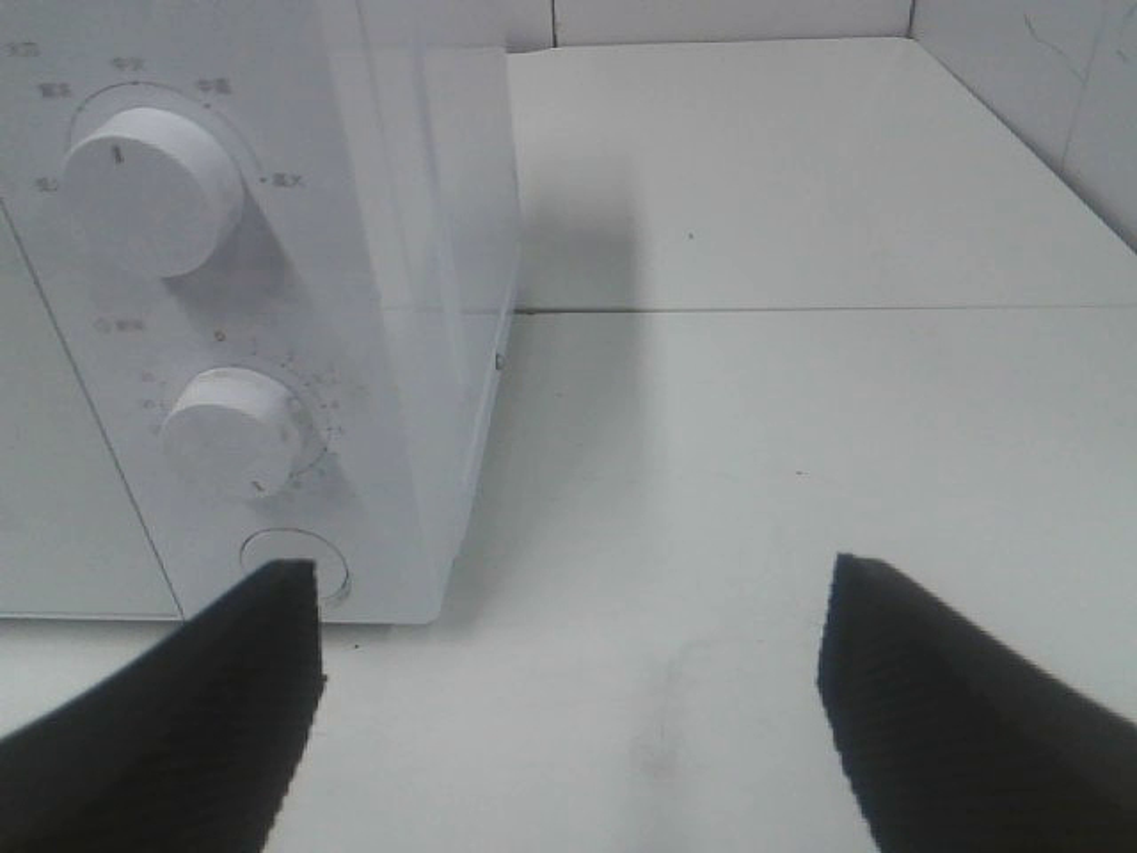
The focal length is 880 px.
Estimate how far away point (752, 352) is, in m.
0.498
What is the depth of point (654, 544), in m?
0.375
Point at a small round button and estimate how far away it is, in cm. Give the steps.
Position in the image: (151, 191)
Edges: (94, 250), (211, 133)
Size in the image = √((211 − 94)² + (250 − 133)²) = 165 px
Actual size ≈ 4.1 cm
Depth = focal length × actual size ÷ size in the image = 880 × 4.1 ÷ 165 = 21.9 cm
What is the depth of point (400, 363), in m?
0.261
